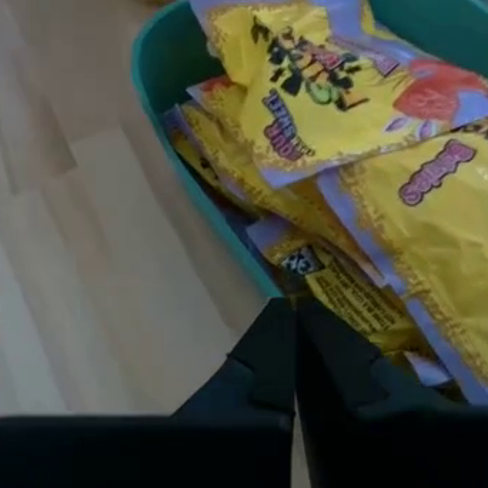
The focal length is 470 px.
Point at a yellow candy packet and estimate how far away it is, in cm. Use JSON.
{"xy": [367, 306], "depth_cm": 12.7}
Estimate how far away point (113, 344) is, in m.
0.154
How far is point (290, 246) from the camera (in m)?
0.140
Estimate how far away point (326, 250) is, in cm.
13.5
